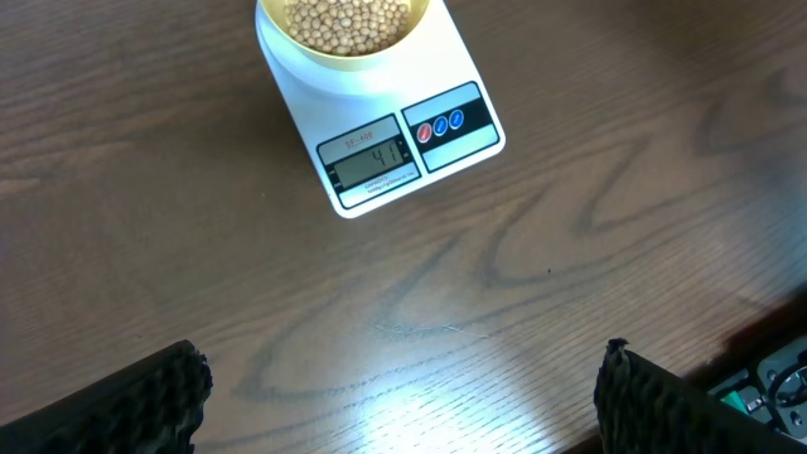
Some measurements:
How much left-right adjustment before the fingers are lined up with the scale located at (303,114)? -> Left 3.1 in.
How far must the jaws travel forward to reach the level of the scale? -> 9.8 in.
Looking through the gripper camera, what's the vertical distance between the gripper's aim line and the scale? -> Up 0.5 in.
